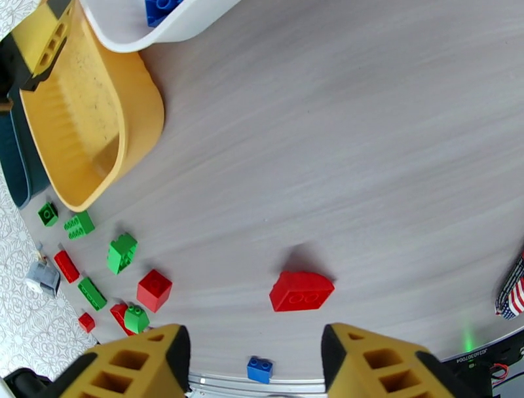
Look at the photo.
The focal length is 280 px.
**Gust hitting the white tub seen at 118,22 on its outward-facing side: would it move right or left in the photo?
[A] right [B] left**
A

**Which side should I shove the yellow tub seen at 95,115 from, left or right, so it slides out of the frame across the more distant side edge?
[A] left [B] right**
A

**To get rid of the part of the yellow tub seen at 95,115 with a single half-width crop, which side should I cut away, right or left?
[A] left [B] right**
A

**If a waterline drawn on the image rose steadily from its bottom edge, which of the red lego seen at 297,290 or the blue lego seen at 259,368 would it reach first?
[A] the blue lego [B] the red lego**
A

